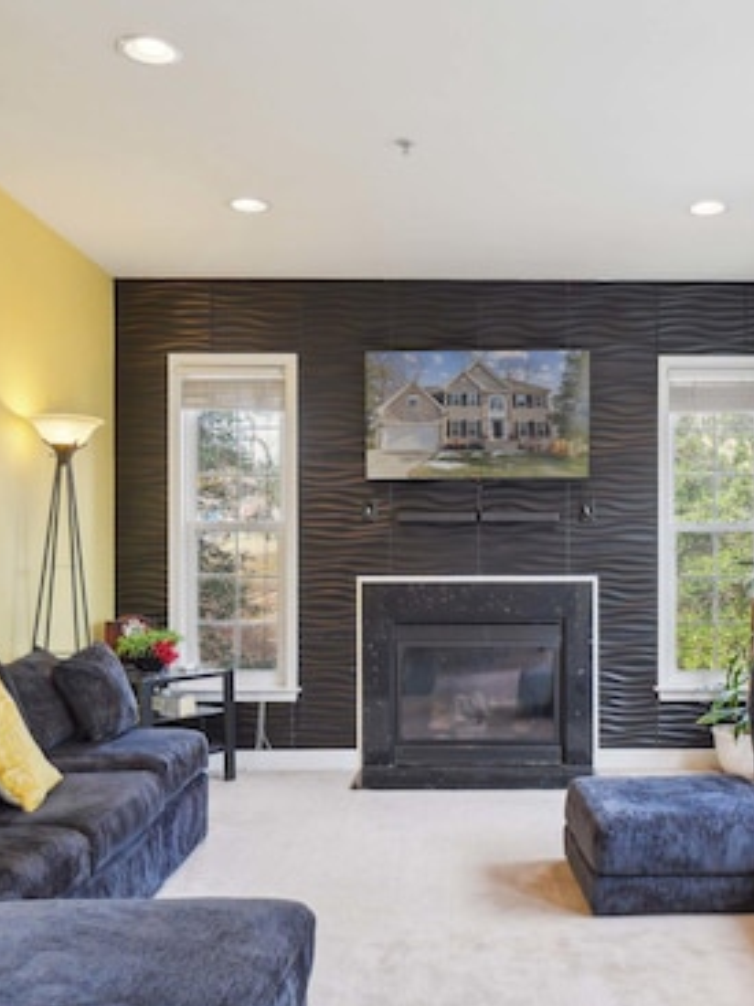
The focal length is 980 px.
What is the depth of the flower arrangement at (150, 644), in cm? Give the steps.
Edges: (111, 645), (180, 645)
Physical size ~ 34.5 cm
Size in the image = 180 - 111 = 69 px
Distance from the camera = focal length * physical size / size in the image = 980 * 34.5 / 69 = 490.0 cm
